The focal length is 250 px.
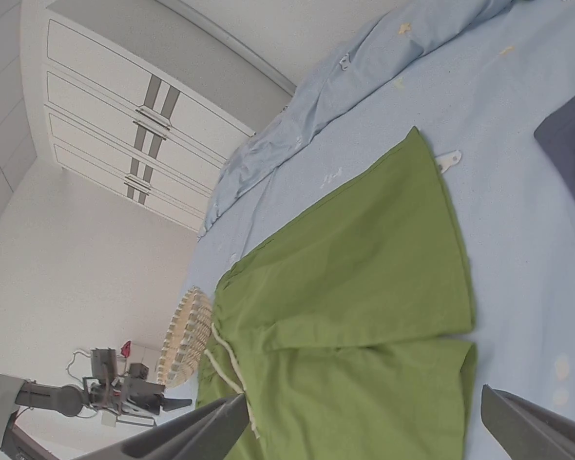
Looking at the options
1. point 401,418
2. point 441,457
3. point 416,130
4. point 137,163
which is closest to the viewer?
point 441,457

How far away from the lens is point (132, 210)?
2.466 meters

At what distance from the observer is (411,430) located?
0.441ft

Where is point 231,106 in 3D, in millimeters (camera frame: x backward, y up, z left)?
(-1382, 673, 329)

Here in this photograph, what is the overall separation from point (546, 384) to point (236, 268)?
578 mm

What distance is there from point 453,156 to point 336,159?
25.6 centimetres

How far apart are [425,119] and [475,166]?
139 millimetres

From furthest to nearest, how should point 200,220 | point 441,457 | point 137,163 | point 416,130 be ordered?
point 200,220
point 137,163
point 416,130
point 441,457

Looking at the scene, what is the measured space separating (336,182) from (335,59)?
0.432m

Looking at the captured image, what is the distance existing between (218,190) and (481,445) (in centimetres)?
123.7

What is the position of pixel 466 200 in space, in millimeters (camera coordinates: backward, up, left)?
(-201, 34, -166)

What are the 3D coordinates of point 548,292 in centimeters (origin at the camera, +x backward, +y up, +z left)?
(-10.7, -3.6, -17.3)

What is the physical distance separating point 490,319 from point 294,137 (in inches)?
26.11

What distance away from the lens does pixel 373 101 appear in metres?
0.477

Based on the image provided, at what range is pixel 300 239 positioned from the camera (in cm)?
42.2

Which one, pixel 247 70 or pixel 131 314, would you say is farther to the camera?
pixel 131 314

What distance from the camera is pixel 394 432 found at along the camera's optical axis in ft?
0.470

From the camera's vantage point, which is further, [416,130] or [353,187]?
[353,187]

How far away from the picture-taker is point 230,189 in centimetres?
104.9

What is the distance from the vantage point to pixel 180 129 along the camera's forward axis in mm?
1517

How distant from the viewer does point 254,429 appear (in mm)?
282

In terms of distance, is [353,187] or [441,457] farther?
[353,187]

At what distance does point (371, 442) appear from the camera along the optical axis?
154 millimetres
